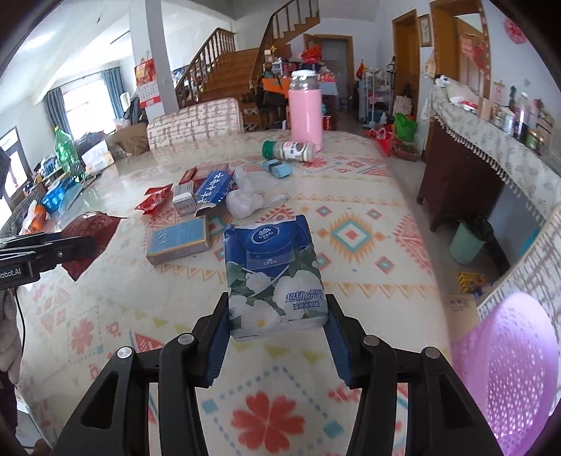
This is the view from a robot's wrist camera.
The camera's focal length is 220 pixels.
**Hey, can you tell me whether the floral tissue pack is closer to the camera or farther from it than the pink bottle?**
closer

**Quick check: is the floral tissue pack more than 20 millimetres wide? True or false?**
true

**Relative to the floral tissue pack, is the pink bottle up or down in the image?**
up

